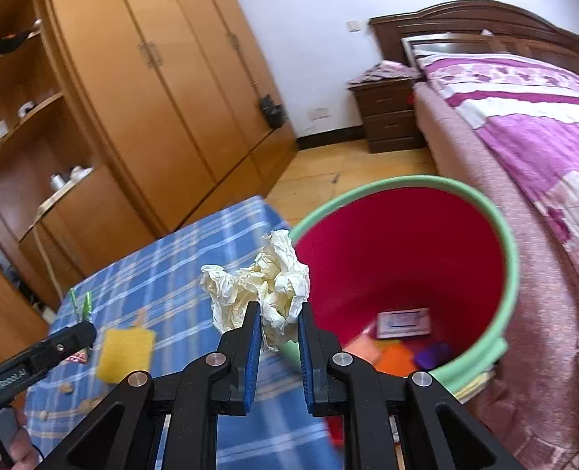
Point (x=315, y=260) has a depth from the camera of 31.8 cm.
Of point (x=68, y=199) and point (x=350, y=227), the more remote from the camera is point (x=68, y=199).
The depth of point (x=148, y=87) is 86.8 cm.
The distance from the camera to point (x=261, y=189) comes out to 167.1 cm.
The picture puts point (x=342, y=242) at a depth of 33.5 cm.
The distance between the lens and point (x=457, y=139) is 65.7 cm.
